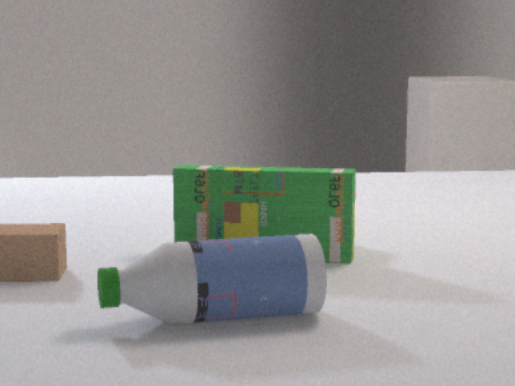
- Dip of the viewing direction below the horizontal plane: 9°
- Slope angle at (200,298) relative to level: 80°
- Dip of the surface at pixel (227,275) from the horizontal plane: 71°
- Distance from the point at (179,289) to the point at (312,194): 25.8 cm
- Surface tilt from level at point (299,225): 90°
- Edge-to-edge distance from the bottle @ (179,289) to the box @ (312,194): 14.1 cm
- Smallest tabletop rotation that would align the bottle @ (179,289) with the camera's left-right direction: 16°
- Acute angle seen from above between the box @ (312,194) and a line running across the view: 12°
